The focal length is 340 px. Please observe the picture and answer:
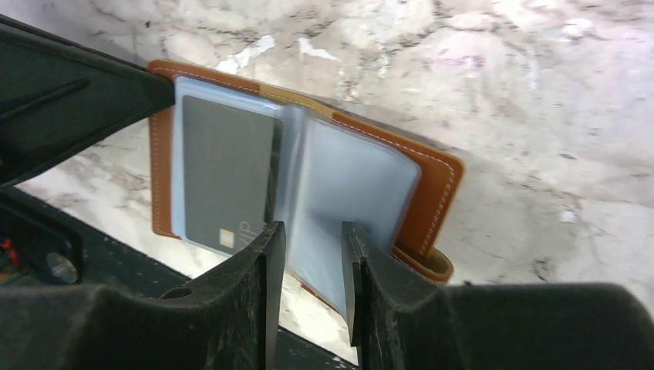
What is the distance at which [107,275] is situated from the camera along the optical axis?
273 millimetres

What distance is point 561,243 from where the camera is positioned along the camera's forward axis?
146mm

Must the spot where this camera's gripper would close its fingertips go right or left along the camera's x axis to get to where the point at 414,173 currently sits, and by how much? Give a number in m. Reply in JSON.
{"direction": "right", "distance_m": 0.039}

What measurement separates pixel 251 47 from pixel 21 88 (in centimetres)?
9.1

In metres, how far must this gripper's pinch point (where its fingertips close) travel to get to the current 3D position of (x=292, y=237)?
0.026

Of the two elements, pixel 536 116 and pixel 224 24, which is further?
pixel 224 24

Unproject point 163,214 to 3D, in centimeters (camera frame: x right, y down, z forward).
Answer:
(-9.8, 1.6, 19.7)

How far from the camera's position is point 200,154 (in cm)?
17.0

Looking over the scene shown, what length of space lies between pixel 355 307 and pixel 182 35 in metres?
0.148

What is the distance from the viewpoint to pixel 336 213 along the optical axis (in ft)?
0.499

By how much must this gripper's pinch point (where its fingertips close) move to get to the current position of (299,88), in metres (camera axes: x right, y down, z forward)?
(-0.007, -0.064, 0.005)

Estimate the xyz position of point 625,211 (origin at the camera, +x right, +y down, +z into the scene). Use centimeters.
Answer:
(11.9, 1.0, 13.2)

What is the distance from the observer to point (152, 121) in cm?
17.3

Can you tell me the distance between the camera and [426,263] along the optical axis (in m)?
0.145

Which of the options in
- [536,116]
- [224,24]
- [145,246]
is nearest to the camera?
[536,116]

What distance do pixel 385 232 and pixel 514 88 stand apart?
75 millimetres

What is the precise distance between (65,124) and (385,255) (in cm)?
14.5

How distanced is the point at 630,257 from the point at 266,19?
0.186 m

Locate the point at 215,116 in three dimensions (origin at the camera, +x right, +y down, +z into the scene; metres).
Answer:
(-0.055, -0.034, 0.160)

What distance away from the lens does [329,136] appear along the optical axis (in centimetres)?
14.2

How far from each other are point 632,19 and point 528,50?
0.097ft

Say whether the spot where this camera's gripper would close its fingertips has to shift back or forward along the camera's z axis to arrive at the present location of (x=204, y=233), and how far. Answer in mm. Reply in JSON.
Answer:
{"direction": "forward", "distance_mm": 38}

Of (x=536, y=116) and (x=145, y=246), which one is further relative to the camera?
(x=145, y=246)

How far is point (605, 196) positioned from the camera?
0.133 metres

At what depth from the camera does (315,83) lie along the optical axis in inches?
5.93

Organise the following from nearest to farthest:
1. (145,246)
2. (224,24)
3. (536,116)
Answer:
(536,116) < (224,24) < (145,246)
